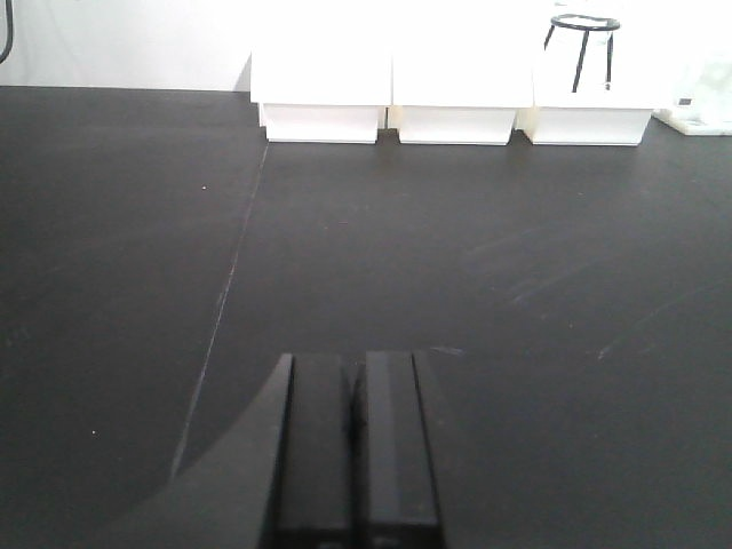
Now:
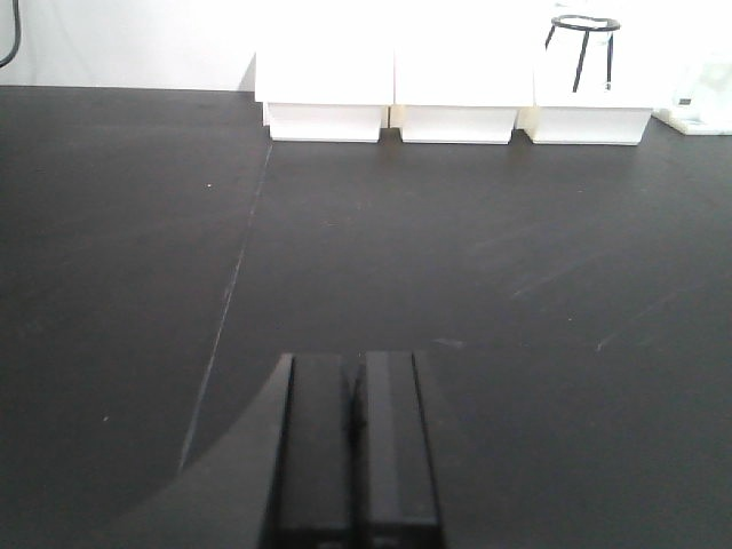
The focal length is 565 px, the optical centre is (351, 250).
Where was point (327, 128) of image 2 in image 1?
[324, 129]
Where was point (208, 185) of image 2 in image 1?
[203, 188]
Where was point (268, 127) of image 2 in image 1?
[264, 128]
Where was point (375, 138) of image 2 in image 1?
[373, 139]
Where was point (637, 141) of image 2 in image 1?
[637, 142]
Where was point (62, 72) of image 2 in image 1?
[56, 72]
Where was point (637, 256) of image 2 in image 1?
[638, 260]
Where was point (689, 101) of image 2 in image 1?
[689, 101]
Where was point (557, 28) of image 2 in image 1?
[556, 27]
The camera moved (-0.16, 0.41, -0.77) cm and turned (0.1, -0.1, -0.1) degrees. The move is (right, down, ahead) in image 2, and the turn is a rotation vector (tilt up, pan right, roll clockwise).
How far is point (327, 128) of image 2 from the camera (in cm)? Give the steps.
Match in image 1: (324, 129)
Lens distortion: small
Corrected for the turn = (324, 129) rotated by (-0.1, 0.1, 0.1) degrees = (325, 130)
Shift in x = 325 - 327 = -2 px, too small to triangulate
Depth ~ 67.0 cm
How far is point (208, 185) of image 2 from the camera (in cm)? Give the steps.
Match in image 1: (203, 188)
Lens distortion: small
Corrected for the turn = (203, 188) rotated by (-0.1, 0.1, 0.1) degrees = (204, 189)
Shift in x = 204 - 208 = -4 px, too small to triangulate
Depth ~ 56.3 cm
